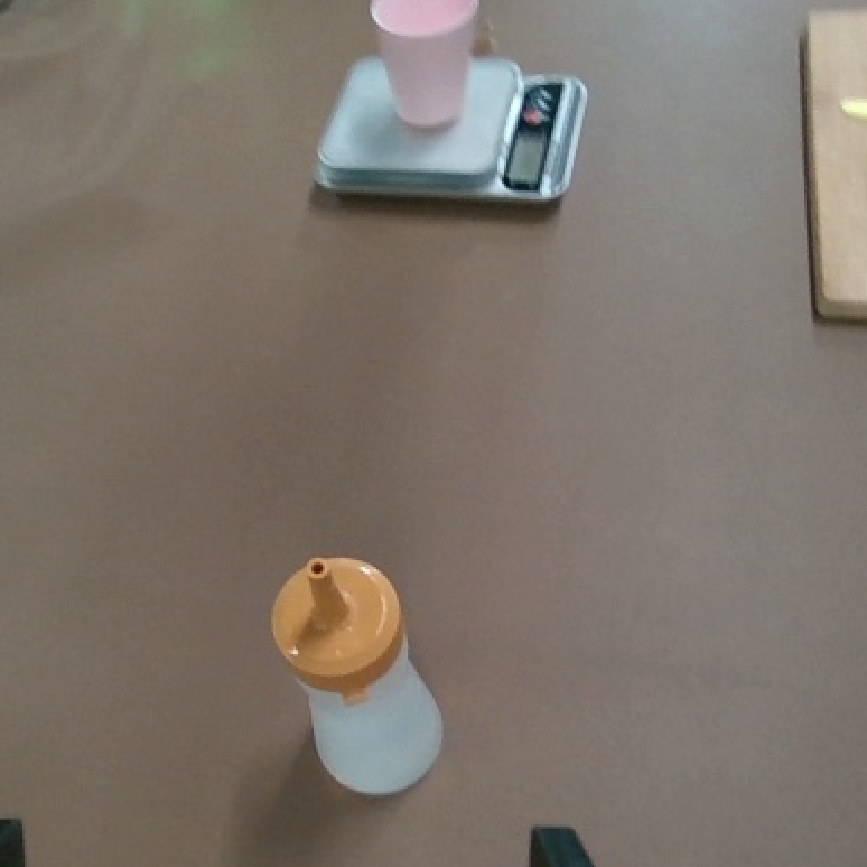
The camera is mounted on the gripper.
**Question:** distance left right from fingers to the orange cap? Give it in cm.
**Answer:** right 1.1 centimeters

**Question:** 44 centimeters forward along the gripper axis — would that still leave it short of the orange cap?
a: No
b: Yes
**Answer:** a

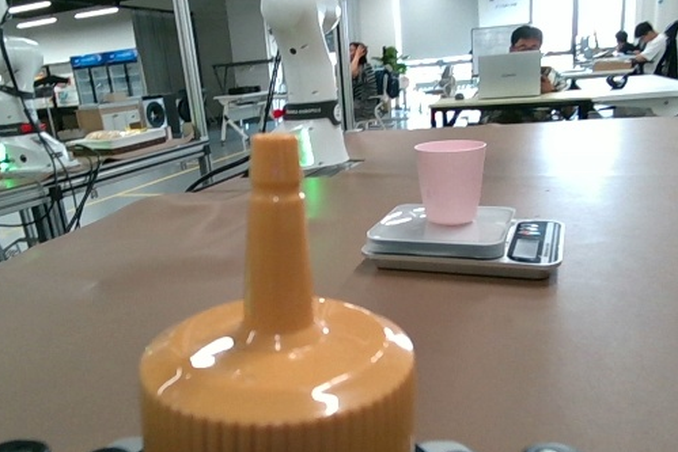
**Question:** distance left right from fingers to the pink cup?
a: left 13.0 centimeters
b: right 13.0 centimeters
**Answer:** b

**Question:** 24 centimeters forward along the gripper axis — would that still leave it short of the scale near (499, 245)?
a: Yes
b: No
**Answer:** a

